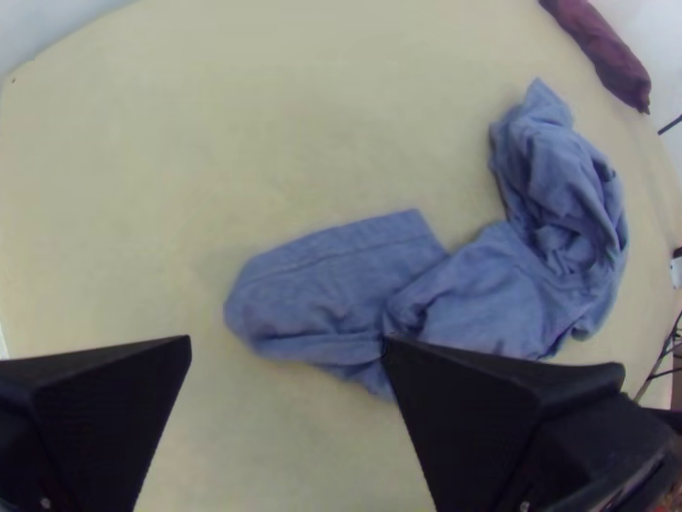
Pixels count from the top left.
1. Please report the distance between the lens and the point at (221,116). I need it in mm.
Maybe 253 mm.
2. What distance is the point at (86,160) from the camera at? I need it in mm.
Around 223 mm.
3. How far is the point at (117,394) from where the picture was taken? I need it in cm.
I'd say 5.5 cm.
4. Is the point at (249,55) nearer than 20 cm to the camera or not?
No
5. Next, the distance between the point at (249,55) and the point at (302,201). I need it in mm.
Close to 169 mm.
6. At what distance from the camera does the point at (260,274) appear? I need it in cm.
Close to 21.8 cm.
